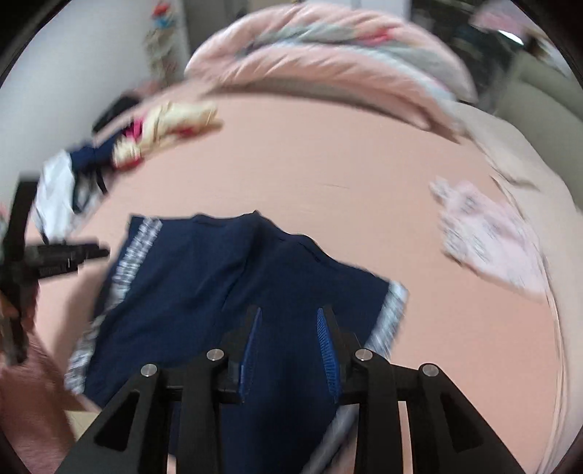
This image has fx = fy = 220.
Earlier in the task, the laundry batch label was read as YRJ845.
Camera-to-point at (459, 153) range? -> 16.2 in
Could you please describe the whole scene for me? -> The camera looks down on a bed with a plain pink sheet, where a dark navy garment with pale patterned edges is spread out near the gripper. A rolled-up pink cover lies towards the back, with other pieces of fabric on the left and a crumpled pale cloth on the right. Black gripper fingers reach in from the bottom, and another dark gripper-like device is at the left edge.
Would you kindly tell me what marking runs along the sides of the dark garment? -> Pale, mottled grey-white stripes
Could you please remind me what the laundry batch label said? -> YRJ845
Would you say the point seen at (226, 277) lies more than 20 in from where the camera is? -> no
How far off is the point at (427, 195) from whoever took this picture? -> 12.1 in
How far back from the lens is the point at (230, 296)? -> 8.3 in
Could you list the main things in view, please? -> Bed, pink sheet, rolled-up cover, navy garment, crumpled pale cloth, other fabrics, black grippers
